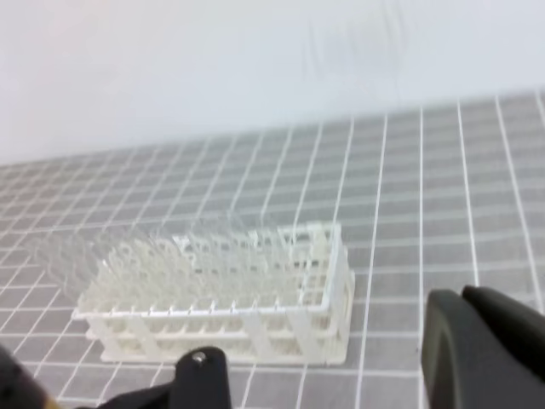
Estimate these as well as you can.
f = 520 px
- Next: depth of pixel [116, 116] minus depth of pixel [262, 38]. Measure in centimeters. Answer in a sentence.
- Pixel [116, 116] is 15.4 centimeters farther back.
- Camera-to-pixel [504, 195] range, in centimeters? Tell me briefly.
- About 54.7 centimeters.
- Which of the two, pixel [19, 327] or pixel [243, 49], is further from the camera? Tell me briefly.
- Farther: pixel [243, 49]
